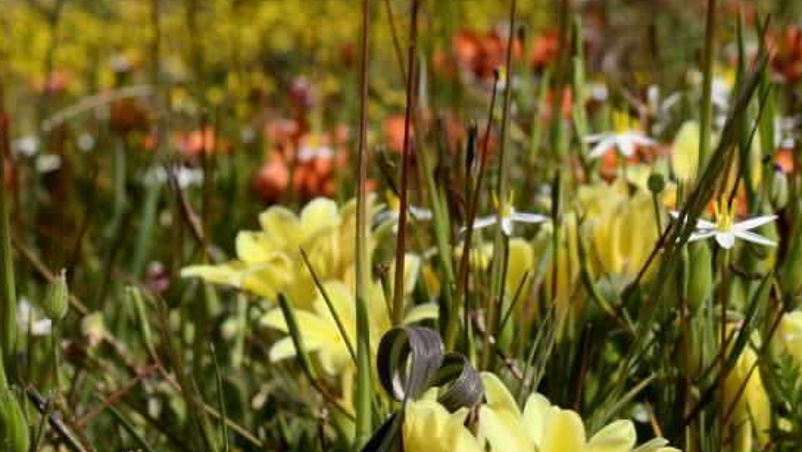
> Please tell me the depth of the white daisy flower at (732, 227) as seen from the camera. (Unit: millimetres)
Its depth is about 678 mm.
